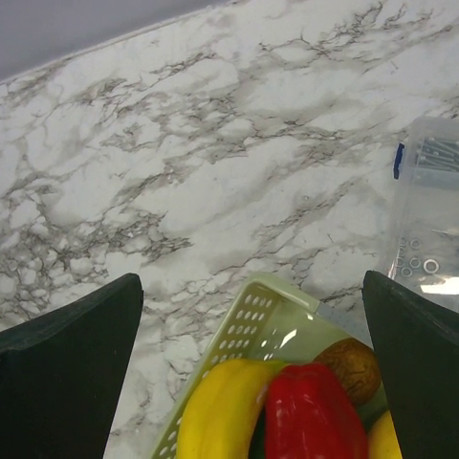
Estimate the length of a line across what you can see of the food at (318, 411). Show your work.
True size: about 6.4 cm
Endpoints: (266, 411), (355, 411)
Size in pixels = 355 - 266 = 89 px
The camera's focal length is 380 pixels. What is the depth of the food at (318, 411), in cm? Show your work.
Depth = focal length * true size / size in pixels = 380 * 6.4 / 89 = 27.3 cm
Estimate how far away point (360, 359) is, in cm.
30.8
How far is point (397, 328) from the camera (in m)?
0.109
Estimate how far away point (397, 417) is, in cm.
11.1
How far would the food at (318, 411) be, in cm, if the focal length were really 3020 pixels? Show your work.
Depth = focal length * true size / size in pixels = 3020 * 6.4 / 89 = 217.2 cm
